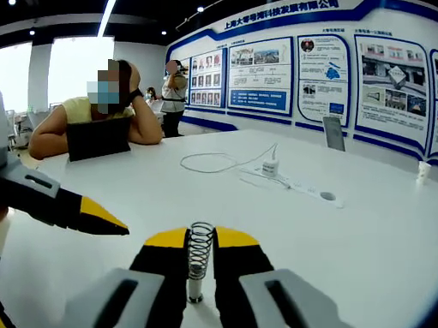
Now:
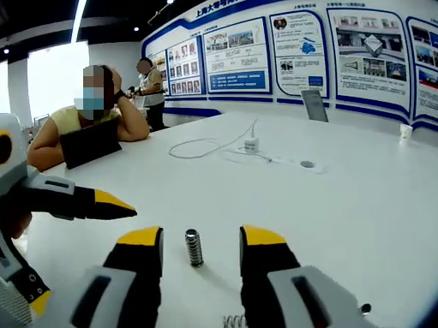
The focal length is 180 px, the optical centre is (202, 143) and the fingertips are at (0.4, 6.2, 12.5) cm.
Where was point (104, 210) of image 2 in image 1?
[89, 223]
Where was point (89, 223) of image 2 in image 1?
[74, 234]
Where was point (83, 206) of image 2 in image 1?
[66, 214]
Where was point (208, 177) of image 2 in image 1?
[220, 197]
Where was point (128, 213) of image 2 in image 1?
[118, 231]
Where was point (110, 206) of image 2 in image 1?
[97, 220]
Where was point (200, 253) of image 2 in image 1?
[200, 291]
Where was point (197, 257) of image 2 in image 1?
[196, 292]
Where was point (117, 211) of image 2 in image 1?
[105, 226]
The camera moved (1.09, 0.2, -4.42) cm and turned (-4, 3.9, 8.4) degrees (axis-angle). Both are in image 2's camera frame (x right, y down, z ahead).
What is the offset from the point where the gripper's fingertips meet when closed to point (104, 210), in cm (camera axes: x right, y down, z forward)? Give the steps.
Same point in image 1: (89, 223)
Lens distortion: too large to triangulate
Depth by eye: about 15.0 cm
Right of the camera: about -9.7 cm
Down from the camera: about 6.6 cm
From the fingertips = (right, down, depth) - fingertips = (-9.7, 6.6, 15.0) - (0.4, 6.2, 12.5) = (-10.1, 0.4, 2.5) cm
If I closed now, would that point be between the fingertips? no
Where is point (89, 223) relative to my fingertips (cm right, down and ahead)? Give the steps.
Same point in image 1: (74, 234)
Lens distortion: too large to triangulate
Depth by eye: about 24.9 cm
Right of the camera: about -19.8 cm
Down from the camera: about 14.1 cm
From the fingertips = (right, down, depth) - fingertips = (-19.8, 14.1, 24.9) - (0.4, 6.2, 12.5) = (-20.2, 7.9, 12.4) cm
If I closed now, would that point be between the fingertips? no
